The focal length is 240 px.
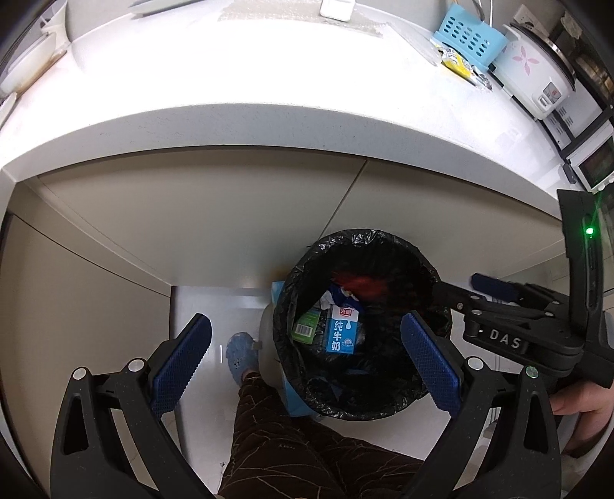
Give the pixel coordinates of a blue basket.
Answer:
(470,40)

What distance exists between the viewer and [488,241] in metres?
0.396

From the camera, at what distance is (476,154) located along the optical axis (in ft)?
0.481

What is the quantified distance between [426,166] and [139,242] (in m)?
0.440

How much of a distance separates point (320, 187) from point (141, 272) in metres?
0.558

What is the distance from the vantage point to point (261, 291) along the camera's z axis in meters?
0.905

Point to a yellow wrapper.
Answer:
[457,63]

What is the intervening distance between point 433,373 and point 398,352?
0.356 meters

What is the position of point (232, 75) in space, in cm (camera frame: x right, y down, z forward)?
(-4.9, -12.1, 12.3)

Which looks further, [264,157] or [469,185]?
[469,185]

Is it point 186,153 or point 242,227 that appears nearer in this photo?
point 186,153

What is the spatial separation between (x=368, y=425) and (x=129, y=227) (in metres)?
1.077

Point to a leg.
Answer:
(292, 441)

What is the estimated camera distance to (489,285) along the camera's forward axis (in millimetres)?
180

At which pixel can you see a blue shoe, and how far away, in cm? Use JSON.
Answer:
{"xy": [242, 355], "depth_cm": 79.9}

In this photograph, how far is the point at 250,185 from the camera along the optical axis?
0.231 metres

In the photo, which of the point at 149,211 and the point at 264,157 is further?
the point at 149,211

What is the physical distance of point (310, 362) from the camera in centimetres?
42.4

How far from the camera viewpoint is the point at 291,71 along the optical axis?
5.22 inches

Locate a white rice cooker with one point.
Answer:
[537,81]

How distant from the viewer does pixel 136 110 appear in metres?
0.103

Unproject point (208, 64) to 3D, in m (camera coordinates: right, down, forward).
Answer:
(-0.073, -0.142, 0.125)
